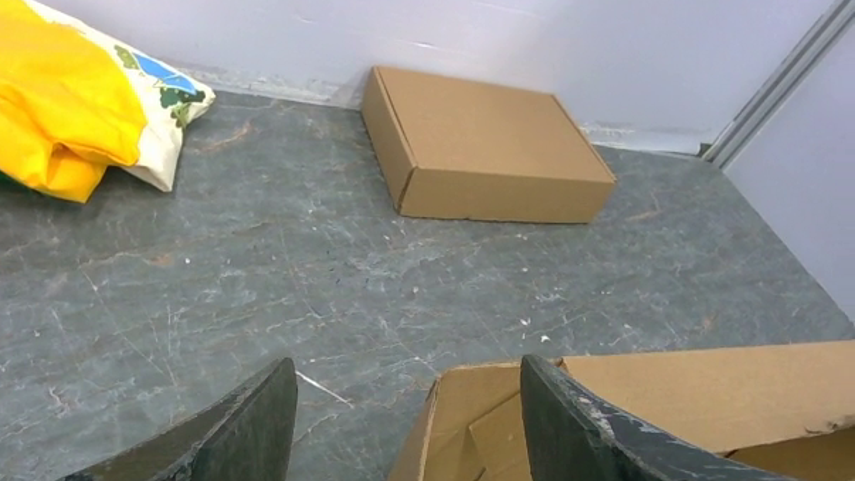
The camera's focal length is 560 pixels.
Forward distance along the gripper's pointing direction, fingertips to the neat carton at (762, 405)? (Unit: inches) 2.3 in from the fingertips.
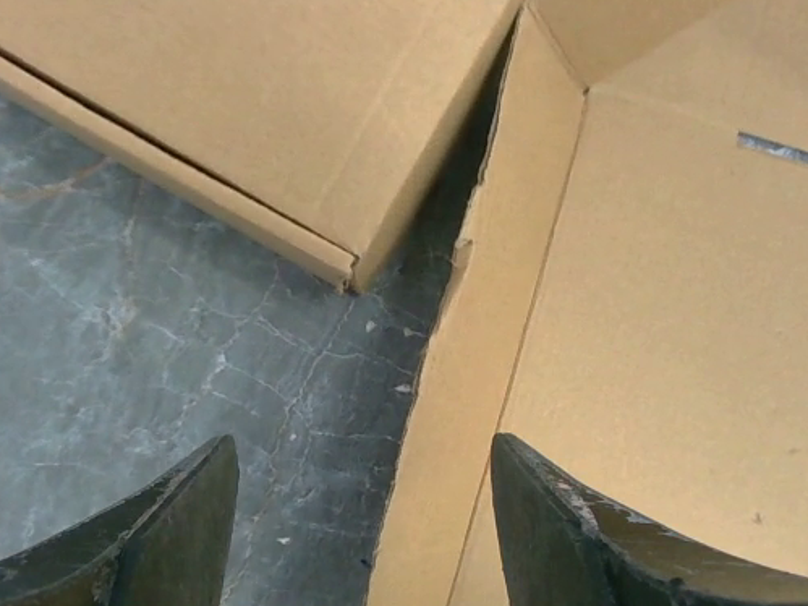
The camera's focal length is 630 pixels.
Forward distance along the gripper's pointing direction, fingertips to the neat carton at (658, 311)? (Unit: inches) 3.5 in from the fingertips.
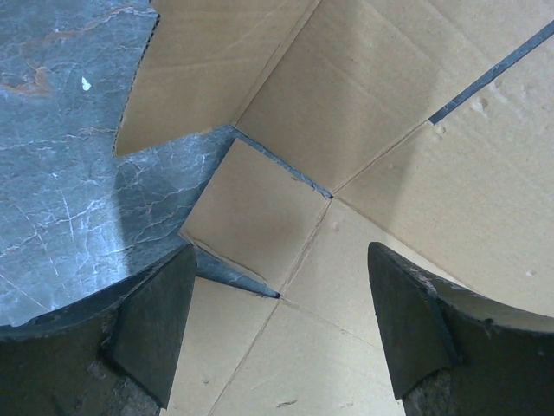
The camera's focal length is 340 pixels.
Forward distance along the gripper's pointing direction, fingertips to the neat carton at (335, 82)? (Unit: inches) 2.7 in from the fingertips.
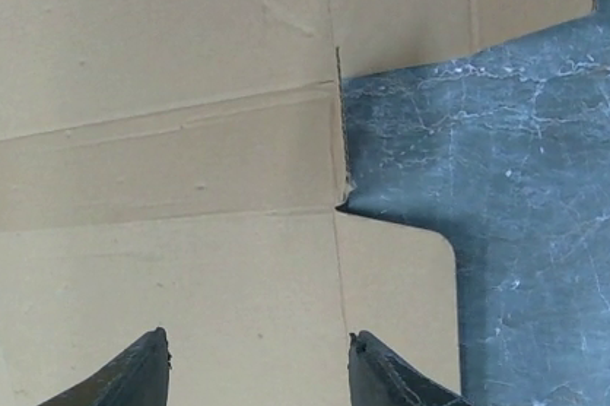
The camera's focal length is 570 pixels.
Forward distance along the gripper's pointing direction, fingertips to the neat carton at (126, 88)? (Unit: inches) 7.8 in from the fingertips.
